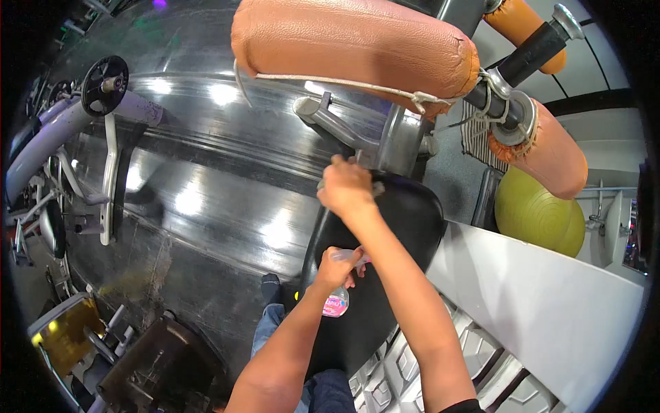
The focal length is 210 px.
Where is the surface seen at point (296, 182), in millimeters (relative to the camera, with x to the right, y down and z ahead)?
(-148, -129, 933)

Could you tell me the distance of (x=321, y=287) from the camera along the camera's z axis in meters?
0.370

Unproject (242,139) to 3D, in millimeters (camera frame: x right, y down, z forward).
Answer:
(-406, -336, 881)

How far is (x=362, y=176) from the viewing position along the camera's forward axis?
33.5cm

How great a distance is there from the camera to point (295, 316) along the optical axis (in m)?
0.287

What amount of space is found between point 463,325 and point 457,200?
0.770 meters

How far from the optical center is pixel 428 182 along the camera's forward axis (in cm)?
97.4

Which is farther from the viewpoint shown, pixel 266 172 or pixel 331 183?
pixel 266 172

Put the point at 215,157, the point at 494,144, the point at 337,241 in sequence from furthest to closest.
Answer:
the point at 215,157
the point at 337,241
the point at 494,144

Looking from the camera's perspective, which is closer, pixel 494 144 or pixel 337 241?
pixel 494 144

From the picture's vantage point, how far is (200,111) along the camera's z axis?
2.825 ft

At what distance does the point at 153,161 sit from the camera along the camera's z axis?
846mm

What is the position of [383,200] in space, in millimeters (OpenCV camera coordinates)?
(119, -26, 456)

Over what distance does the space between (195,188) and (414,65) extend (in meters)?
1.016

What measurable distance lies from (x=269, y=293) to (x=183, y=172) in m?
0.741

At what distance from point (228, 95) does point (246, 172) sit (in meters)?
0.433

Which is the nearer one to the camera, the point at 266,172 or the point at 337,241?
the point at 337,241

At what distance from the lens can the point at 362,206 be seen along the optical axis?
0.994 ft

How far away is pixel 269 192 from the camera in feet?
3.071

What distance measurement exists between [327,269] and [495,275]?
32.4cm

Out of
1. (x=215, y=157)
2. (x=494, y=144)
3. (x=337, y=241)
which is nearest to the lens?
(x=494, y=144)

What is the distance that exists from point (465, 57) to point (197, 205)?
1087mm

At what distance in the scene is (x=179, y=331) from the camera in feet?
2.980
